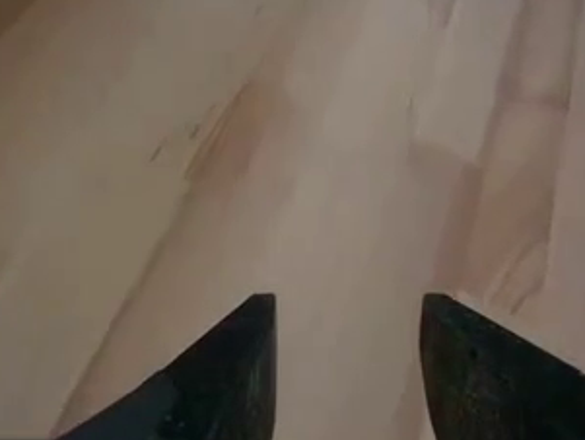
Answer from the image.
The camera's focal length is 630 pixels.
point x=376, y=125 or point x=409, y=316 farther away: point x=376, y=125
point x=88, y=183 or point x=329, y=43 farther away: point x=329, y=43
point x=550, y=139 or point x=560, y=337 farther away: point x=550, y=139
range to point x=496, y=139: 37.2 cm
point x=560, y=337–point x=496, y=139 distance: 12.1 cm
